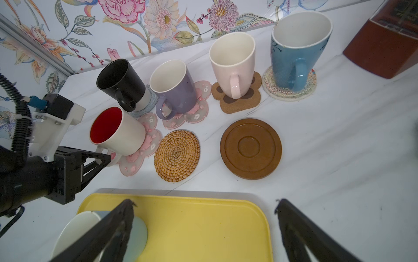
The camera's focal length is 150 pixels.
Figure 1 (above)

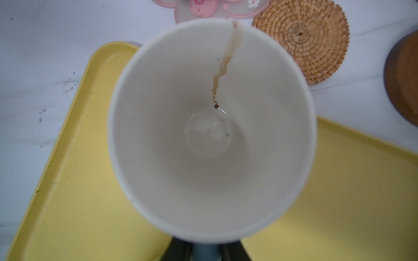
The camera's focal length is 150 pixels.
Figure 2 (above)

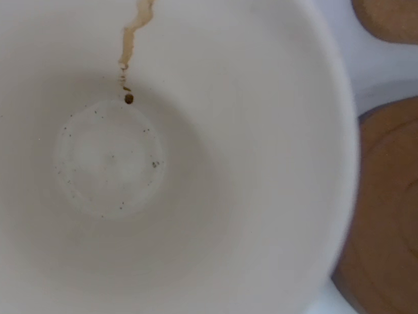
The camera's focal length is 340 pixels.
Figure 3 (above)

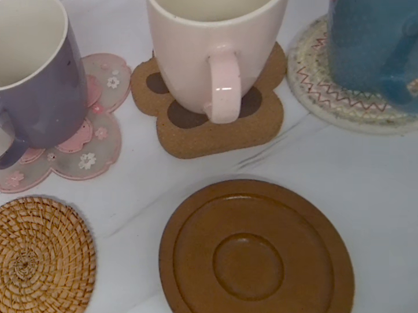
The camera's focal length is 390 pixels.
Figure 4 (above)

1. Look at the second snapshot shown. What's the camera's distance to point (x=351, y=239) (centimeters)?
14.5 cm
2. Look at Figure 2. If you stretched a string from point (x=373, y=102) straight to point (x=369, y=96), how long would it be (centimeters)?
0.8 cm
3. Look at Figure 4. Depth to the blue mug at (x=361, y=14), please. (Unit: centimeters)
26.3 cm
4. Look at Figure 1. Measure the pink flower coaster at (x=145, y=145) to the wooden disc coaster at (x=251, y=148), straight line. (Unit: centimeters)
24.5 cm
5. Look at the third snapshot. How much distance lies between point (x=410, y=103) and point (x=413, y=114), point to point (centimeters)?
0.4 cm
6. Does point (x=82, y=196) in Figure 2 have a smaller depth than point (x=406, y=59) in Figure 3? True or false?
True
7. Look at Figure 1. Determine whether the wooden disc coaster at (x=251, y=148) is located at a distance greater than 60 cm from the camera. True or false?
False
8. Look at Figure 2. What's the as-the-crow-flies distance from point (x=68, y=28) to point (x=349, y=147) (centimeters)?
35.3 cm
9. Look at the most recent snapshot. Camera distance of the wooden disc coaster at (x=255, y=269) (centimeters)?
26.9 cm
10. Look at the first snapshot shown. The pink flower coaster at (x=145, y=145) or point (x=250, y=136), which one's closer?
Point (x=250, y=136)
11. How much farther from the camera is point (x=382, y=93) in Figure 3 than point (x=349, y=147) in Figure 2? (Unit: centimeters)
5.2 cm
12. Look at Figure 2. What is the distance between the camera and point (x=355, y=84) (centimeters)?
16.1 cm
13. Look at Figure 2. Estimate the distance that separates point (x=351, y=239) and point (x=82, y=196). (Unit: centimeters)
28.3 cm
